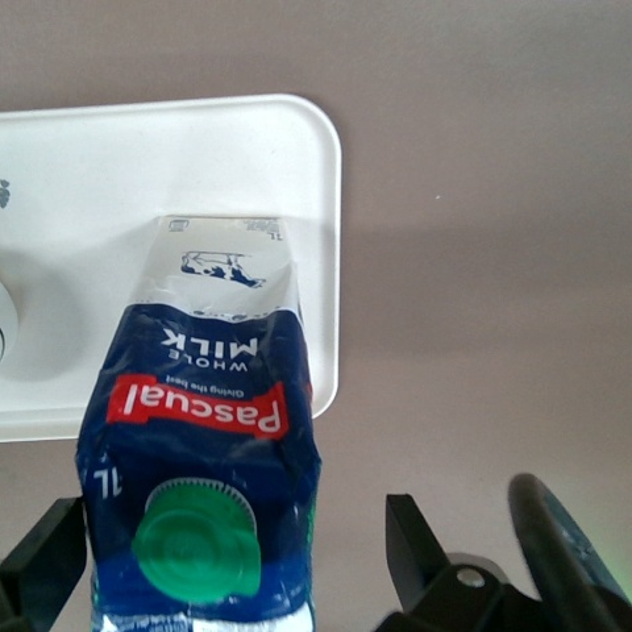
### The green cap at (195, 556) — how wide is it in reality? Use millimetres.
That'd be about 32 millimetres.

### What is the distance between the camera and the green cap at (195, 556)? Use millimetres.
It's about 123 millimetres away.

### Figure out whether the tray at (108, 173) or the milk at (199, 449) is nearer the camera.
the milk

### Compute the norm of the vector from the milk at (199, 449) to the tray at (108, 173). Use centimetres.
Somewhere around 21.1 centimetres.

